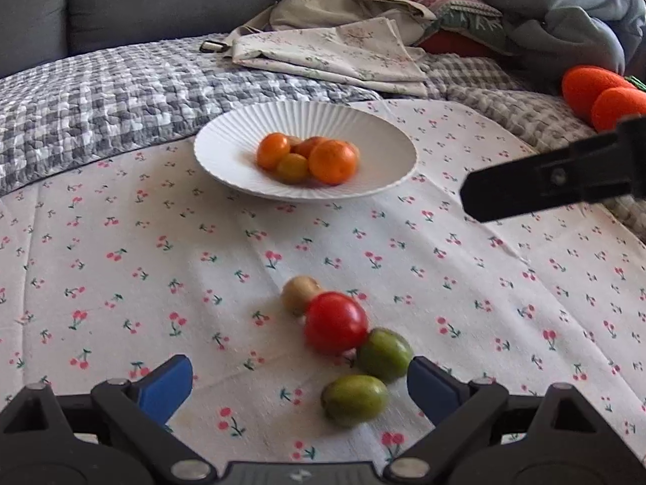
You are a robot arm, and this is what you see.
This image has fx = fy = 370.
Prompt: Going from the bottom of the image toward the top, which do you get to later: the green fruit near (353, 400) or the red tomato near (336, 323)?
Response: the red tomato

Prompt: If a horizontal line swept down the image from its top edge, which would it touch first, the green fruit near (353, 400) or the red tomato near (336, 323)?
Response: the red tomato

